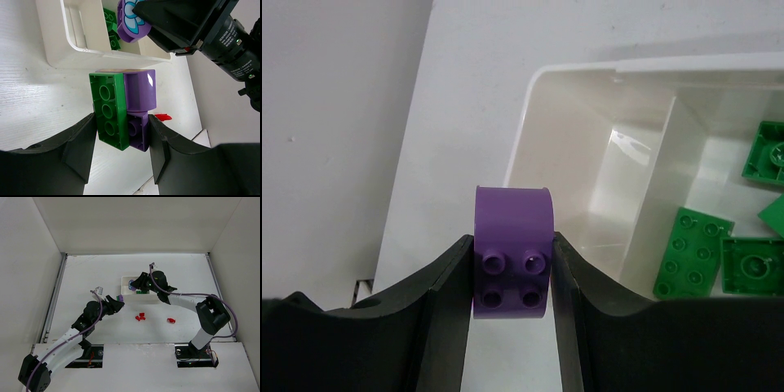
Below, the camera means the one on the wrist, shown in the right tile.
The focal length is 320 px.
**what is distance of the spot at (661, 294) to the camera
Give it in cm. Leave out the unit.**
21.6

**depth of the spot at (368, 84) relative to the spot at (438, 228), how much more
Give it in cm. Leave out the unit.**
13.7

**By what amount is the spot at (369, 196) deeper than the spot at (516, 233) in cm? Leave out the unit.**
54.6

**So how far away from us is the spot at (729, 377) in this picture in cm? Leave out the unit.**
2.9

**I'm trying to figure out if the purple lego at (511, 237) or the spot at (362, 289) is closer to the camera. Which?**
purple lego at (511, 237)

**What's the distance between the spot at (516, 233) and the purple lego at (511, 237) in cm? Leave out the unit.**
0.2

